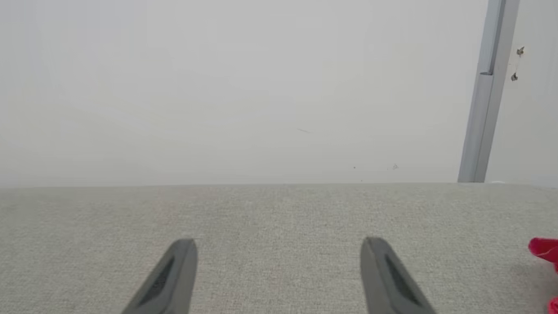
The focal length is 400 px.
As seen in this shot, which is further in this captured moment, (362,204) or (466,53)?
(466,53)

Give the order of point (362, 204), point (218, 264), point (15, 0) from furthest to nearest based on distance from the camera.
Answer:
point (15, 0) > point (362, 204) > point (218, 264)

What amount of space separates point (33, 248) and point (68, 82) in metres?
0.346

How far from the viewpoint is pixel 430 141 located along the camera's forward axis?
65.1 cm

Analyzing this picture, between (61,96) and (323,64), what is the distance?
409 mm

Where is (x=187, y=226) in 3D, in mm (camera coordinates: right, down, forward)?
(-87, 67, 381)

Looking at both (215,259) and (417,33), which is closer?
(215,259)

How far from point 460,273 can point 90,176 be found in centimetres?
59.2

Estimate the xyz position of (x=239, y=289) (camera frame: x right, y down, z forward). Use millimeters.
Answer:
(-29, 99, 295)

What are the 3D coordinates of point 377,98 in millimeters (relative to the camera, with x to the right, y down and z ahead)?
(149, -88, 628)

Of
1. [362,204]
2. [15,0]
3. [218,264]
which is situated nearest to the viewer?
[218,264]

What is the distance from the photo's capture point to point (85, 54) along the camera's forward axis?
0.604 metres

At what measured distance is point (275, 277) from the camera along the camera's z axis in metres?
0.307

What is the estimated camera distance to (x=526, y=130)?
0.702 metres

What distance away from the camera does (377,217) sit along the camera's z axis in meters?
0.392

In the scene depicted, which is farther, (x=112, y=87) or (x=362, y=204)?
(x=112, y=87)

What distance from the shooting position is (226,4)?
57.8 centimetres

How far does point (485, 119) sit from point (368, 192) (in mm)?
358

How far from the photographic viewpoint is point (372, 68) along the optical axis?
0.612 m

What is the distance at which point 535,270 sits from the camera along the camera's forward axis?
31.7 centimetres

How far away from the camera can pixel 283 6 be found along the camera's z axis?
22.86 inches

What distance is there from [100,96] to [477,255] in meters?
0.560
